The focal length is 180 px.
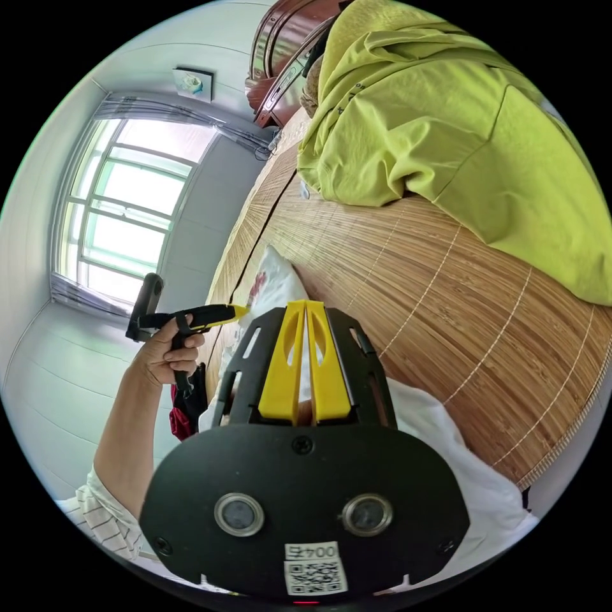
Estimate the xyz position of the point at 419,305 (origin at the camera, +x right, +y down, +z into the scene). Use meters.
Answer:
(0.126, -0.007, 0.178)

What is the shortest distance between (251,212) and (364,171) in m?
1.119

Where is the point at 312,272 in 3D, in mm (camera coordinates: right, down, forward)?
(11, -79, 362)

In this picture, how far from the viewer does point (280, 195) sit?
68.5 centimetres

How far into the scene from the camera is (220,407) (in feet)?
0.197

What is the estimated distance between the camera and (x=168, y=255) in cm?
208.4

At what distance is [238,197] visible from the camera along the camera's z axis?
210.2 cm

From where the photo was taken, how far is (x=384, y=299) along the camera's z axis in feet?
0.718

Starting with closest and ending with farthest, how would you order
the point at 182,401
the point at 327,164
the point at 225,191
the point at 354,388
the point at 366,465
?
the point at 366,465
the point at 354,388
the point at 327,164
the point at 182,401
the point at 225,191

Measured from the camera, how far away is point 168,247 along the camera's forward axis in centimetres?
203.1

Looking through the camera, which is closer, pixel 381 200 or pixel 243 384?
pixel 243 384

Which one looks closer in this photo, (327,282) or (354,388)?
(354,388)

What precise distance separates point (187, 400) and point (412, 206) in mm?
1328

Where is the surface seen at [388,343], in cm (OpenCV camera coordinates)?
(9.8, 3.9, 20.0)

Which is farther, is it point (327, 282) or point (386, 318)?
point (327, 282)

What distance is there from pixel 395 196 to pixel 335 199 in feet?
0.413

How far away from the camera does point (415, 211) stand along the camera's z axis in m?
0.195

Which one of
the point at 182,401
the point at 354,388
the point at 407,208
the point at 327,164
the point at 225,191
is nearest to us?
the point at 354,388

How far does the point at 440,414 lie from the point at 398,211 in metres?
0.263

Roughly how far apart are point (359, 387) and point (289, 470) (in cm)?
4.1

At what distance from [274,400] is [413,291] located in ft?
0.633

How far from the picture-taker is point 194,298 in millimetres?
2592

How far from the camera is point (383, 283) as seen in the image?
0.224 metres
